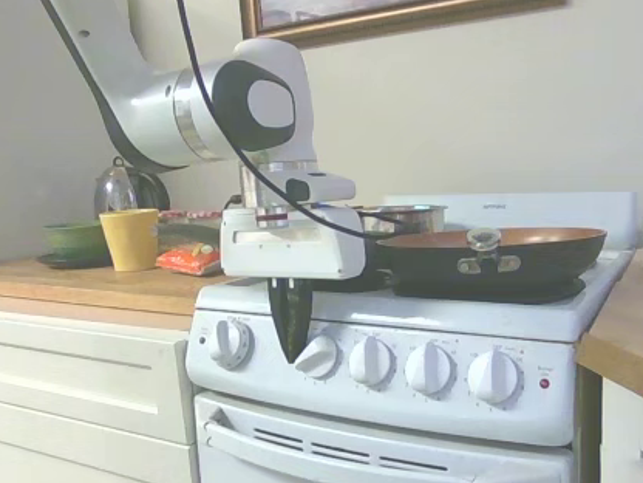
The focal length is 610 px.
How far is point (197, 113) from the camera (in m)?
0.55
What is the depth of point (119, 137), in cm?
59.5
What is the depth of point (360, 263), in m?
0.63
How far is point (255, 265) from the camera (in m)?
0.69
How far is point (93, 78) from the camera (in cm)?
57.2
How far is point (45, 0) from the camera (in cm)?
52.7
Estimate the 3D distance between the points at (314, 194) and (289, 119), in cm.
7.7
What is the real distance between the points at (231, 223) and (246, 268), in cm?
5.6
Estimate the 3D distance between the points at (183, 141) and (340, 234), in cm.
17.3
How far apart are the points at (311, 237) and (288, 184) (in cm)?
6.0
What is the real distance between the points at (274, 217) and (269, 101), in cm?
13.1
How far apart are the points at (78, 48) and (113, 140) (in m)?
0.09
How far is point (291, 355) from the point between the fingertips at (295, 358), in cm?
1.3
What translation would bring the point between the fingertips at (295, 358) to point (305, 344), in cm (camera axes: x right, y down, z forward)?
1.1, -1.6, -0.4
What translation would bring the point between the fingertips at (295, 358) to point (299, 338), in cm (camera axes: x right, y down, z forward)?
0.5, -2.5, -1.4
